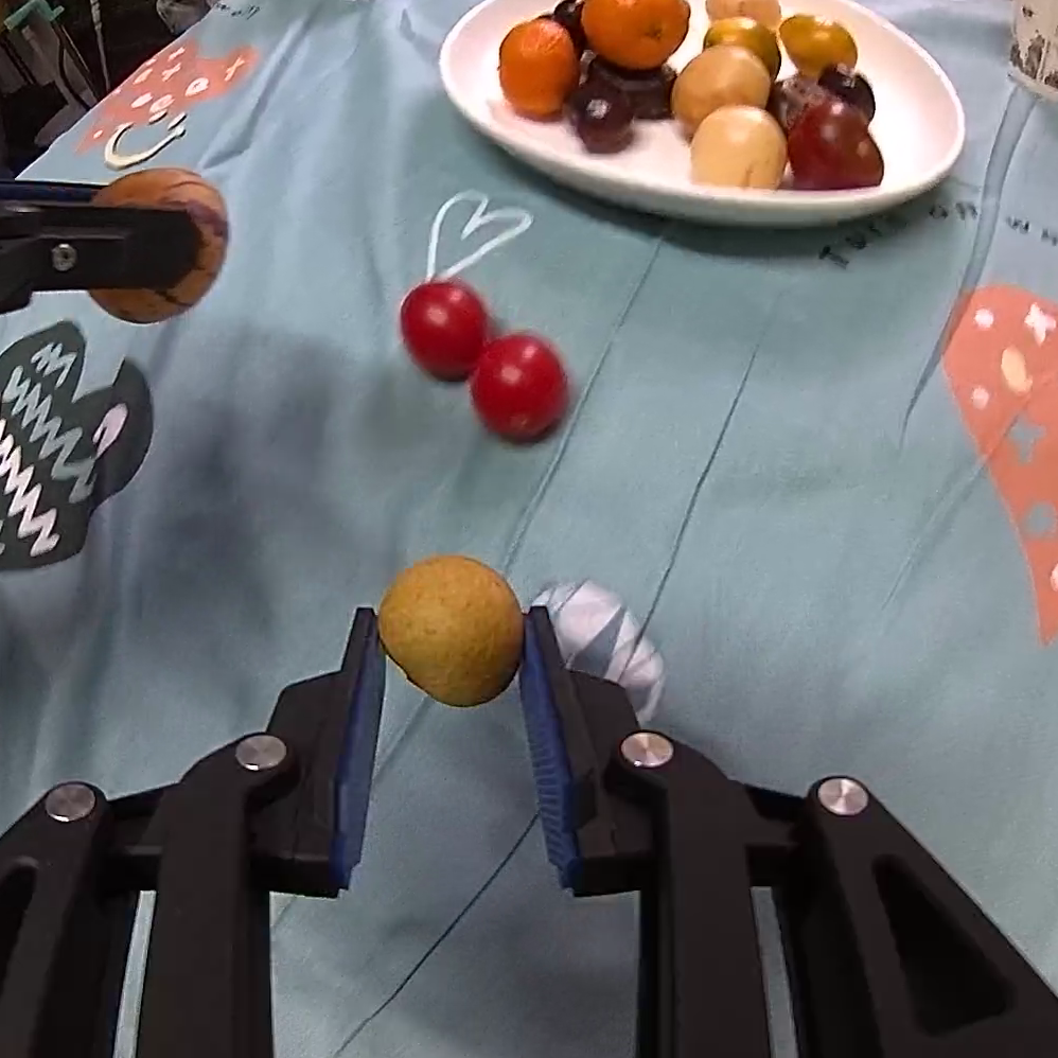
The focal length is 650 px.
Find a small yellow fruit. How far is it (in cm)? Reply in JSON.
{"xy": [450, 615], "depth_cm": 10.4}
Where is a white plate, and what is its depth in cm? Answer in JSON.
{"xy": [920, 118], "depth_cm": 21.7}
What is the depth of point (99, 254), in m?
0.112
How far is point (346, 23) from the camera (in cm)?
37.9
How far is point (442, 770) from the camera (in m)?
0.160
